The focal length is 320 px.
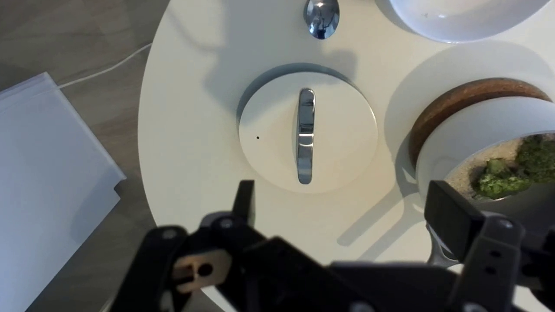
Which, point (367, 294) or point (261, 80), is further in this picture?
point (261, 80)

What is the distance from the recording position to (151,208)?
603 millimetres

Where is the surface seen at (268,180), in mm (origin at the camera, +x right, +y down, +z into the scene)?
(-20, 38, 528)

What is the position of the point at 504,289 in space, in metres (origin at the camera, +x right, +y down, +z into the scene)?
(0.053, 0.032, 0.076)

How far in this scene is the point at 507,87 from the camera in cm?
39.5

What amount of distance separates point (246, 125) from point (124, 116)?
1102mm

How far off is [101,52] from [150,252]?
137.7 centimetres

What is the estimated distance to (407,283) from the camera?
88 millimetres

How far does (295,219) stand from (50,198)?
3.401 ft

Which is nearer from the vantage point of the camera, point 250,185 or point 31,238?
point 250,185

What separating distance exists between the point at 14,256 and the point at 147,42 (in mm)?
832

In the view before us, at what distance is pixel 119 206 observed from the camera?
5.532 feet

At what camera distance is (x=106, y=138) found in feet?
4.760

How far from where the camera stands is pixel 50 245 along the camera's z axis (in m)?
1.115

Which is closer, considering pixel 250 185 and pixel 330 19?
pixel 250 185

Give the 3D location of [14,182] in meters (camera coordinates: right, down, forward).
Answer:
(-0.869, 0.083, 1.044)

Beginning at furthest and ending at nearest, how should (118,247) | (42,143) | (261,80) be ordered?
(118,247) → (42,143) → (261,80)

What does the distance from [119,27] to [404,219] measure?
1172 millimetres

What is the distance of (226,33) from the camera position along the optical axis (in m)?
0.414

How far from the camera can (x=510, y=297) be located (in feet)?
0.239

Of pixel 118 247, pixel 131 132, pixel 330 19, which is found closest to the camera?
pixel 330 19

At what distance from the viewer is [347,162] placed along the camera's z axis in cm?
48.7

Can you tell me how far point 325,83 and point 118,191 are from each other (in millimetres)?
1522
